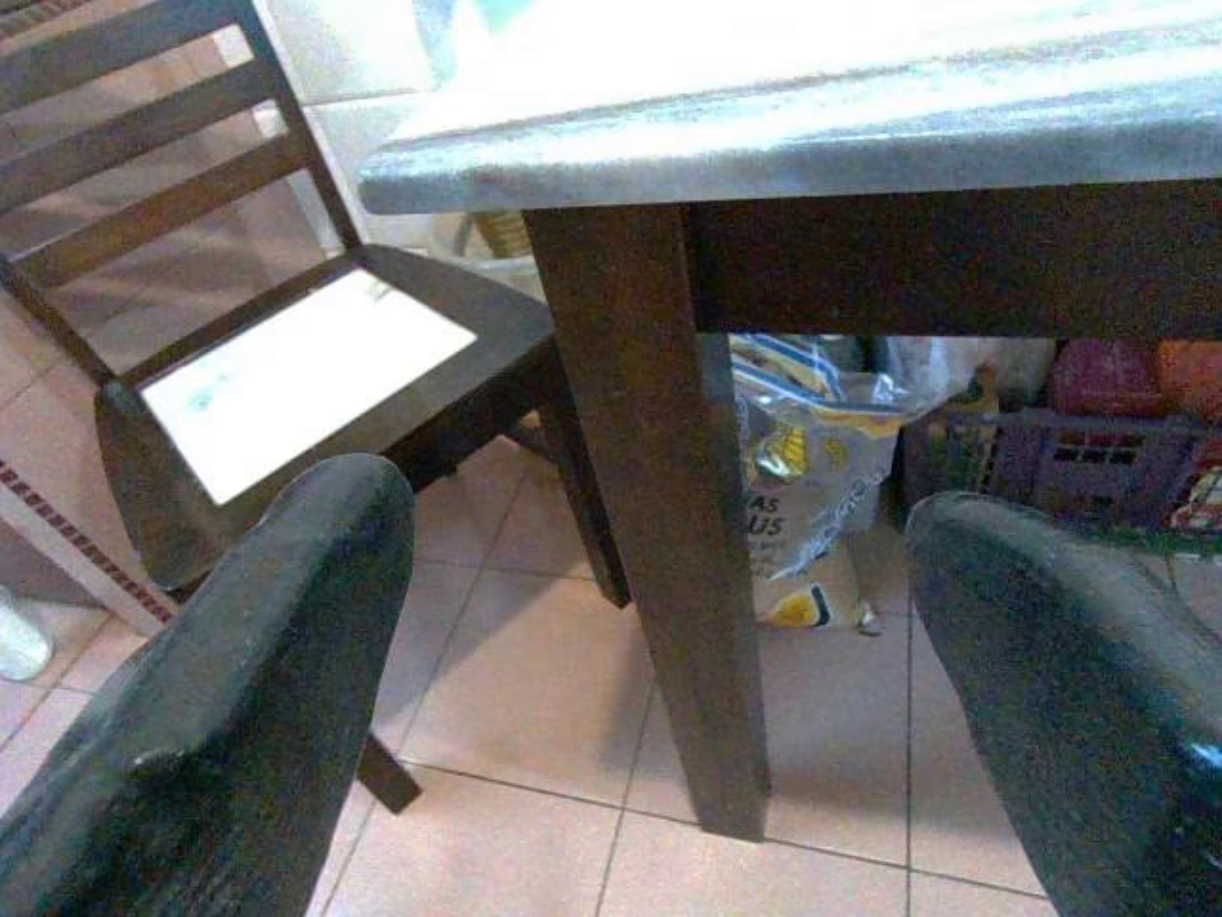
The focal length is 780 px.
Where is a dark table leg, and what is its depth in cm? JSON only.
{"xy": [646, 377], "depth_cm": 34.6}
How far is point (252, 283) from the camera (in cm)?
111.4
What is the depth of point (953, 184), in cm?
22.0
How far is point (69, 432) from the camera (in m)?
0.891
